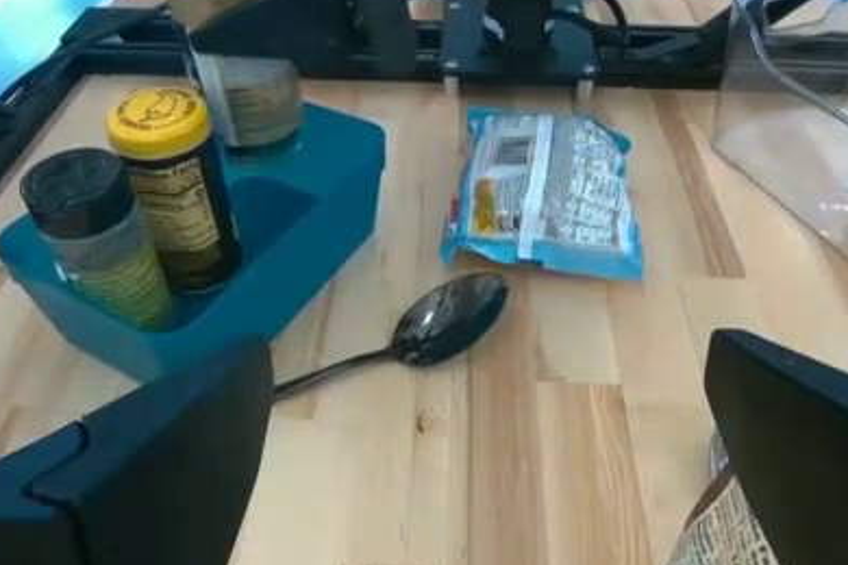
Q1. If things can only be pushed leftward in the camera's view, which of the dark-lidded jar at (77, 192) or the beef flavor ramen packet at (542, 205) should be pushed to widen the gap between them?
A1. the dark-lidded jar

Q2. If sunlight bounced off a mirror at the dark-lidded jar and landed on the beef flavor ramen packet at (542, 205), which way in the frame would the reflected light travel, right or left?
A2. right

